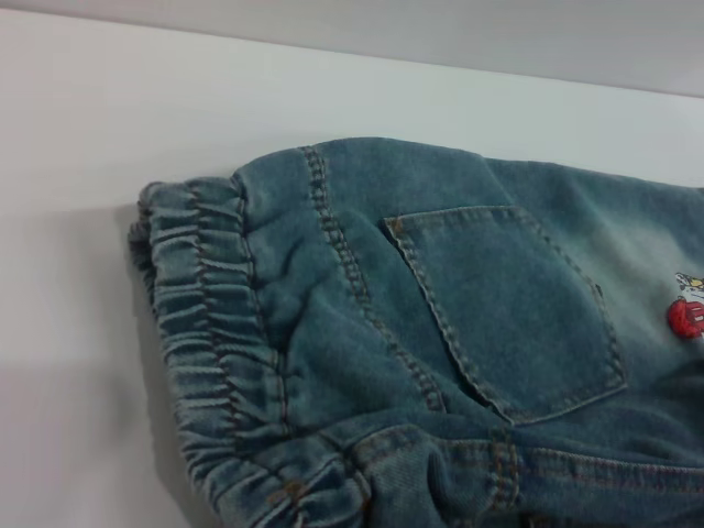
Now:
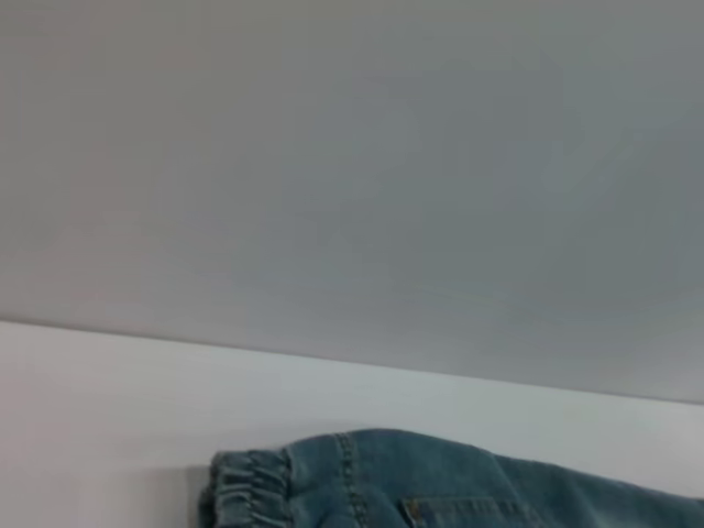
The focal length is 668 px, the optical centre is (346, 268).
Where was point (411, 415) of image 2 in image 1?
[390, 122]
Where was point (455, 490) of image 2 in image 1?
[443, 197]
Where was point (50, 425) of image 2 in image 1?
out of view
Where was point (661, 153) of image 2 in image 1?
out of view
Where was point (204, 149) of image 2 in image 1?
out of view
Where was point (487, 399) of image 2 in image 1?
[477, 100]
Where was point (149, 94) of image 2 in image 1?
out of view
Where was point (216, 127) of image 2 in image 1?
out of view
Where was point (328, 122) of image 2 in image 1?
out of view
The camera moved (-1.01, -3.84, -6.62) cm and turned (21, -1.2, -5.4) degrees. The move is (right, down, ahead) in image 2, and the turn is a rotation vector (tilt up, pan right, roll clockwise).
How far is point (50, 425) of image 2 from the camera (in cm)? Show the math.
In image 1: out of view, so can't triangulate
Depth: about 33.5 cm
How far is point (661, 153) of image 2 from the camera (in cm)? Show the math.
In image 1: out of view, so can't triangulate
Depth: about 42.2 cm
